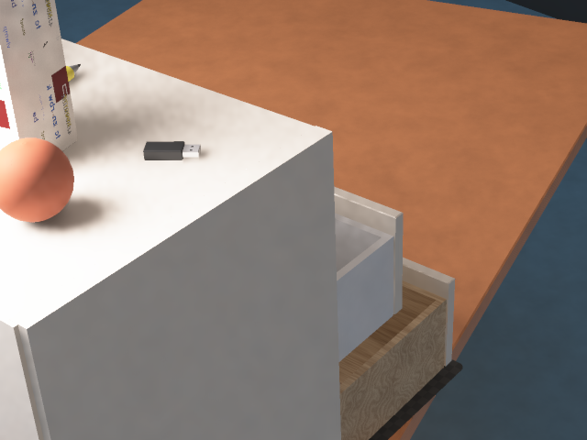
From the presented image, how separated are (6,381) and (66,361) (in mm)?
42

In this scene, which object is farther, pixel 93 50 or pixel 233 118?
pixel 93 50

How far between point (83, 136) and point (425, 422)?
136.6cm

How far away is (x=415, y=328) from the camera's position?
1135 millimetres

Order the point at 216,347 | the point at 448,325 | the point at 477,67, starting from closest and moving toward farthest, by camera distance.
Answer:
the point at 216,347 < the point at 448,325 < the point at 477,67

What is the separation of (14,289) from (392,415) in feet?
1.831

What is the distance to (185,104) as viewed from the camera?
904 millimetres

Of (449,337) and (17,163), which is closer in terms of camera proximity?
(17,163)

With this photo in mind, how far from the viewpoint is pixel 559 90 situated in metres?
1.800

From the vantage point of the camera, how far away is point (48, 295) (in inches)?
27.27

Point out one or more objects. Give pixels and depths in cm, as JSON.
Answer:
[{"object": "ball", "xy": [34, 180], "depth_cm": 73.0}]

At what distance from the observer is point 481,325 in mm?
2324

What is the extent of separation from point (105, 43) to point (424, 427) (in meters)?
0.917

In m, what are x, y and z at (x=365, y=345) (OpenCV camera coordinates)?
(0.081, 0.140, 1.254)

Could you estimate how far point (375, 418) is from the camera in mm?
1131

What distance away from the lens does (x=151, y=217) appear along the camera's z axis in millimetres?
764

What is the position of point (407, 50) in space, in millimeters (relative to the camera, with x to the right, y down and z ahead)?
(199, -294, 1950)

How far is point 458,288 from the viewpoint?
4.491ft
